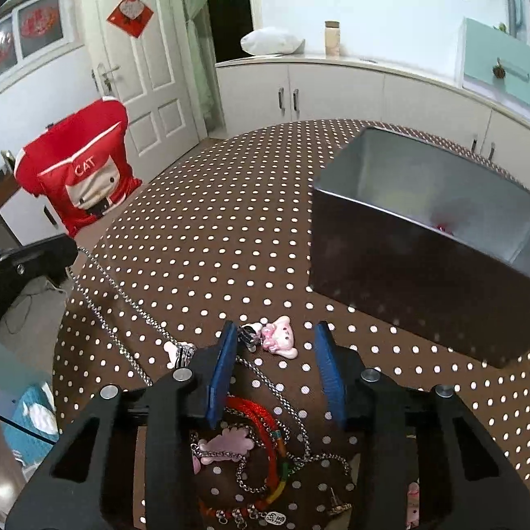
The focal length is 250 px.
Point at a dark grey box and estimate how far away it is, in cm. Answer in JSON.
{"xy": [425, 240], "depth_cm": 8.1}
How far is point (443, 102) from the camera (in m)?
0.535
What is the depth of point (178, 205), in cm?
20.9
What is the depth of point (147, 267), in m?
0.165
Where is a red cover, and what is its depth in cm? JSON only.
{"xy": [76, 164], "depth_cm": 58.2}
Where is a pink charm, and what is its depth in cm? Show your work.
Position in the image: (278, 334)
Endpoints: (262, 343), (293, 335)
Apparent size = √((293 − 262)² + (343 − 335)²) = 32 px
True size ≈ 1.6 cm
Distance from the camera = focal length × true size / apparent size = 250 × 1.6 / 32 = 12.5 cm
